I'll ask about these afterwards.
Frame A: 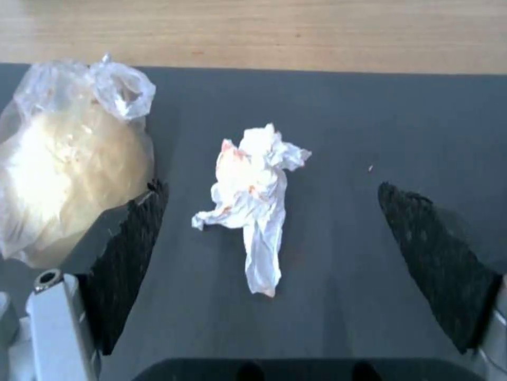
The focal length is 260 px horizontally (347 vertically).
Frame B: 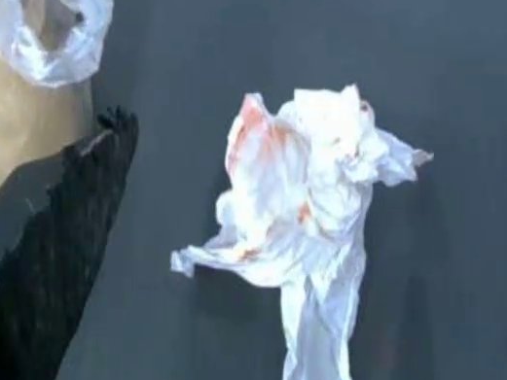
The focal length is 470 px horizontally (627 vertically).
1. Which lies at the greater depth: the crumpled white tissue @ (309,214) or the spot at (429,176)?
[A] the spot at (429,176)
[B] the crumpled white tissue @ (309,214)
A
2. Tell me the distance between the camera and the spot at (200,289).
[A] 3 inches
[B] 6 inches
B
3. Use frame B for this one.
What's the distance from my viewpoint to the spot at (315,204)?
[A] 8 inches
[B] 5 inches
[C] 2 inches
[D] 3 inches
B
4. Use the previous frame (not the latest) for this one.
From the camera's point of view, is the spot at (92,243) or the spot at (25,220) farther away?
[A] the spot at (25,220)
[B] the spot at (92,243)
A
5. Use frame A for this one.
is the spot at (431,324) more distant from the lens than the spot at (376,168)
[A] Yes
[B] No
B
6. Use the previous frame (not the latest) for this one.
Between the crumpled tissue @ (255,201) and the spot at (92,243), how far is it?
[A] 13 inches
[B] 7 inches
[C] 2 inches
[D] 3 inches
D
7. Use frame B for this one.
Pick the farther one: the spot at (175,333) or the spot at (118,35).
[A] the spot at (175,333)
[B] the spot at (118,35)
B
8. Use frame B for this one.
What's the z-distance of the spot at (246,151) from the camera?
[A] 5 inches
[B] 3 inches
A
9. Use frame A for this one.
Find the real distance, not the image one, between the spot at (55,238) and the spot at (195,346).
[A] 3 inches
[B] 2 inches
A
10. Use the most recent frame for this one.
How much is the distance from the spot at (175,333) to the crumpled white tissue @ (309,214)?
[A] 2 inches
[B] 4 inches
A
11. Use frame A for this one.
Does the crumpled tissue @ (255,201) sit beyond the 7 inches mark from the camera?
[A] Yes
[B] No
B
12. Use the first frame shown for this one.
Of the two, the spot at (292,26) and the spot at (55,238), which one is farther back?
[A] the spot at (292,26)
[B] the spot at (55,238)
A
